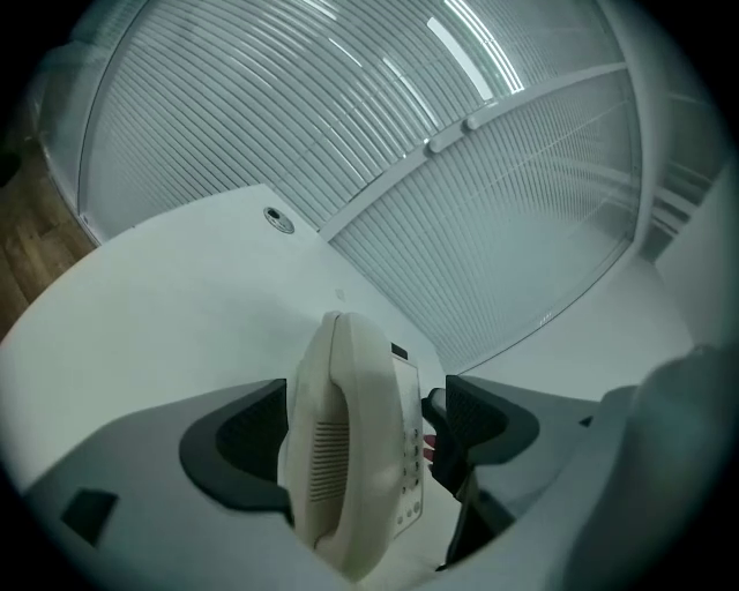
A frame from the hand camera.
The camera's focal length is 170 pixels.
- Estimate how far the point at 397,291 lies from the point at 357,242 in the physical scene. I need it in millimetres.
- Estimated: 205 millimetres.
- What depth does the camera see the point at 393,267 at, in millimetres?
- 497 millimetres from the camera.
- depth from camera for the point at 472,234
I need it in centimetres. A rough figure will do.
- Roughly 45 centimetres.
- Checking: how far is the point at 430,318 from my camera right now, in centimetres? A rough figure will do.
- Maybe 64 centimetres.
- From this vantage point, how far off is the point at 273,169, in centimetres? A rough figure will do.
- About 31 centimetres from the camera.
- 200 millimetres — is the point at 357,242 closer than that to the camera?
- No
